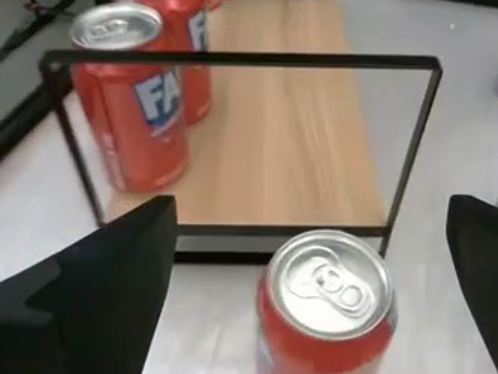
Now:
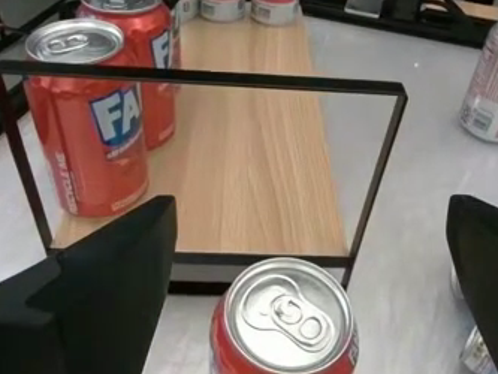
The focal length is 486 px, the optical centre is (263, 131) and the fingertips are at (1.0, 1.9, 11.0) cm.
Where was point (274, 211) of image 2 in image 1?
[312, 185]
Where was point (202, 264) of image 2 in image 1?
[246, 235]
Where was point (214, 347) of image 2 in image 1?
[260, 315]
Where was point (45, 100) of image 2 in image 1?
[91, 84]
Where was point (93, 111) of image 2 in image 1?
[136, 93]
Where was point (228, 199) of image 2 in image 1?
[266, 173]
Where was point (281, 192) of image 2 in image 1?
[318, 165]
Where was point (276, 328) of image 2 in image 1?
[319, 296]
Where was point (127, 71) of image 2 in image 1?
[168, 55]
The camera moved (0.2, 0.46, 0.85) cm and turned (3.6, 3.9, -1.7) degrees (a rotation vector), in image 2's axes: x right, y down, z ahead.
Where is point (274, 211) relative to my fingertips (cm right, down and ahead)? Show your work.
Same point in image 1: (312, 185)
Lens distortion: small
With the camera's turn undone = (312, 185) rotated by (-3.6, -3.9, 1.7) degrees = (277, 217)
Shift in y = 217 - 211 = 6 px, too small to triangulate
Depth ≈ 34.8 cm
Right of the camera = (x - centre x) * depth / focal length = (274 - 263) * 34.8 / 486 = 0.8 cm
Down from the camera = (y - centre y) * depth / focal length = (211 - 131) * 34.8 / 486 = 5.7 cm
Offset = (right, down, depth) - fingertips = (0.8, 5.7, 34.8) - (1.0, 1.9, 11.0) = (-0.2, 3.8, 23.8) cm
Between the fingers? no
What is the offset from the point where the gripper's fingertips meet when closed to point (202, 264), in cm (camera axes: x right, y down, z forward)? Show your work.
Same point in image 1: (246, 235)
Lens distortion: small
With the camera's turn undone = (246, 235) rotated by (-3.6, -3.9, 1.7) degrees = (209, 267)
Shift in x = 209 - 202 = 7 px, too small to triangulate
Depth ≈ 32.4 cm
Right of the camera = (x - centre x) * depth / focal length = (202 - 263) * 32.4 / 486 = -4.1 cm
Down from the camera = (y - centre y) * depth / focal length = (264 - 131) * 32.4 / 486 = 8.9 cm
Offset = (right, down, depth) - fingertips = (-4.1, 8.9, 32.4) - (1.0, 1.9, 11.0) = (-5.1, 7.0, 21.4) cm
Between the fingers? no
